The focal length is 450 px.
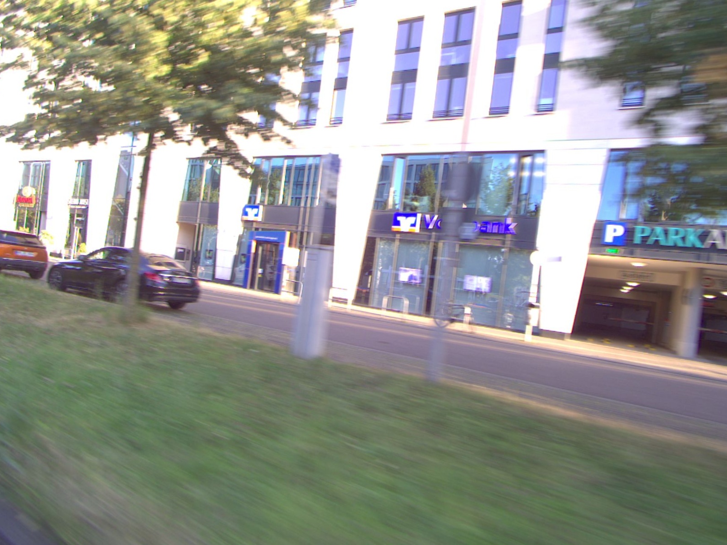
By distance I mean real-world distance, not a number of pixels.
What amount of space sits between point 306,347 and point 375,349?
3.35 metres

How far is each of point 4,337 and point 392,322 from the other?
444 inches

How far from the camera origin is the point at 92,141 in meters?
6.75

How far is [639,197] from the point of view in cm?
439

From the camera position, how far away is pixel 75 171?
108 ft

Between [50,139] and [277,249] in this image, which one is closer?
[50,139]

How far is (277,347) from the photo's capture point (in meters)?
7.39

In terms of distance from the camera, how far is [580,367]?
10.7 m

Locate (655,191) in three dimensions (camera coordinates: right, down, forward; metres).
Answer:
(2.91, -0.77, 4.47)

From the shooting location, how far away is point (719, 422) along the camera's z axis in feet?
22.5

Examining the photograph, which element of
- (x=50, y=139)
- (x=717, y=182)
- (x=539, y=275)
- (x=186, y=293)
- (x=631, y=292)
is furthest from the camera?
(x=631, y=292)

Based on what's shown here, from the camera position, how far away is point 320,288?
262 inches

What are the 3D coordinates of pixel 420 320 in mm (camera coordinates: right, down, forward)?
(2224, 1821, 17448)

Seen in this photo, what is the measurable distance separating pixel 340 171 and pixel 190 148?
2.62 m

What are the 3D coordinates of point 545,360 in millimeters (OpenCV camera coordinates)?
(4538, 2131, 11136)

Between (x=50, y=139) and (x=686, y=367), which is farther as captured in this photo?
(x=686, y=367)

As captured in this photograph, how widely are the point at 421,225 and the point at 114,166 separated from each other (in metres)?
22.7

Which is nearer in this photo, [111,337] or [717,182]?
[717,182]

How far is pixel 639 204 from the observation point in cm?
441

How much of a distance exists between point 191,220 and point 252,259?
5577 millimetres

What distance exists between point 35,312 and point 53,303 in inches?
39.5

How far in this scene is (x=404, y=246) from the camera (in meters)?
20.3

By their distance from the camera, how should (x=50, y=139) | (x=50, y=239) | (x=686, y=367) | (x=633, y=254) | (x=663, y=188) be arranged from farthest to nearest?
(x=50, y=239) > (x=633, y=254) > (x=686, y=367) > (x=50, y=139) > (x=663, y=188)
